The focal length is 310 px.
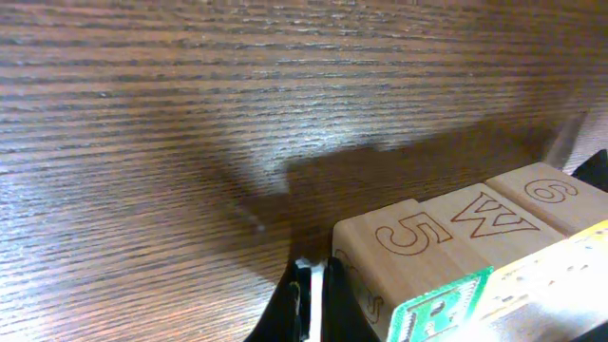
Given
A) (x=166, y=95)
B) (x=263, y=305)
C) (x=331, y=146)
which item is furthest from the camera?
(x=263, y=305)

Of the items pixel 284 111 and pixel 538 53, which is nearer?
pixel 284 111

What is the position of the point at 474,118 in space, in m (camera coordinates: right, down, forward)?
(0.052, -0.016, 0.093)

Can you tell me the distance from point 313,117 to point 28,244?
0.213ft

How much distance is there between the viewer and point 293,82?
0.217 ft

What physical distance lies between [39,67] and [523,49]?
113 millimetres

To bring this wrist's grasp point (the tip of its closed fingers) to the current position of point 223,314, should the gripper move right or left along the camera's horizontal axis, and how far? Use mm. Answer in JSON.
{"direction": "left", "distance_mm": 24}

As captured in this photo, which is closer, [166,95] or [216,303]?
[166,95]

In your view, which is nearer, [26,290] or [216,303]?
[26,290]

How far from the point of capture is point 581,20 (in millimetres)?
90

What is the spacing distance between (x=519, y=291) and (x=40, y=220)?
0.126 metres

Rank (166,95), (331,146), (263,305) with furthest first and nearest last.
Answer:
(263,305)
(331,146)
(166,95)

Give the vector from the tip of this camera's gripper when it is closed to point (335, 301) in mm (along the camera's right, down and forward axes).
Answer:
(8, -5, -28)

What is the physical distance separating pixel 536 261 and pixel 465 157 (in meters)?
0.036

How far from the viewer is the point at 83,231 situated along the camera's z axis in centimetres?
6.5

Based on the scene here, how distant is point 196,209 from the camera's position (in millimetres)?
72

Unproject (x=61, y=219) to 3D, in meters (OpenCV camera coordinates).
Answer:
(-0.049, 0.010, 0.062)

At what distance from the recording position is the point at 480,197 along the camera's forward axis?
0.342 ft

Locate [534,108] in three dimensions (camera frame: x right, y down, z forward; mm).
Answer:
(77, -21, 102)

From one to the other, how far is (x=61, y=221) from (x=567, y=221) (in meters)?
0.133

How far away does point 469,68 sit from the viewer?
8.3 cm

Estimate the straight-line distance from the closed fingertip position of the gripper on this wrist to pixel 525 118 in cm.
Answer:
9.2

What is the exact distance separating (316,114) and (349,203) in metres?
0.031

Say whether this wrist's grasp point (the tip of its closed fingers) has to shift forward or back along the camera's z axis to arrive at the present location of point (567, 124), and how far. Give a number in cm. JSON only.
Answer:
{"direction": "forward", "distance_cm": 1.9}

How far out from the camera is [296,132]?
7.3cm

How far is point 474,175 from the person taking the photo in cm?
10.7

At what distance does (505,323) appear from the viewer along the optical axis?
0.650 feet
